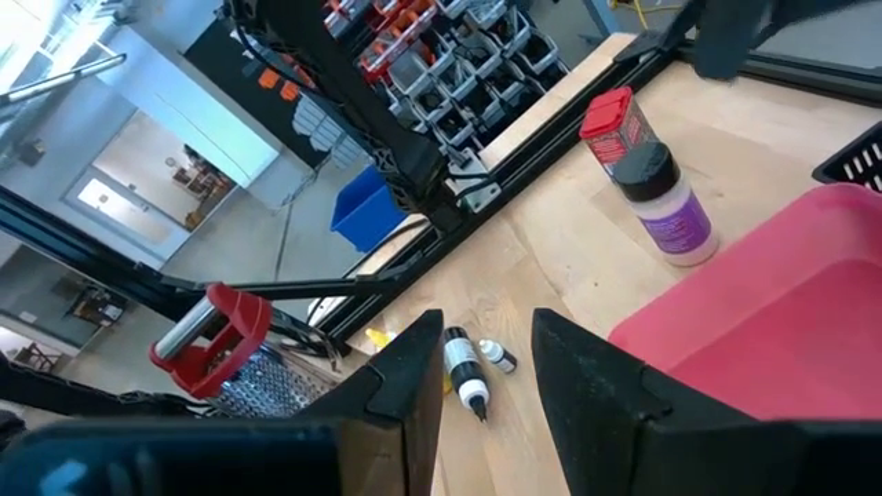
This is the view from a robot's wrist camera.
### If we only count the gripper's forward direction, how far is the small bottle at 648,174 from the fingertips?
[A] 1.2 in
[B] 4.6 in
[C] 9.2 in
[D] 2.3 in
C

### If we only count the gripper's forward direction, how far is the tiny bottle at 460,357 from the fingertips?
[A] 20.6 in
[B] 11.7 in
B

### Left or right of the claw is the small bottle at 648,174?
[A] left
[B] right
B

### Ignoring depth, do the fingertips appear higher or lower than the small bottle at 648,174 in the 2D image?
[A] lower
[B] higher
A

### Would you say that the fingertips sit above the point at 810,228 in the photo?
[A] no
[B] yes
A

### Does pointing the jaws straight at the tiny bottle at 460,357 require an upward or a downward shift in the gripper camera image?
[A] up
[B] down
B

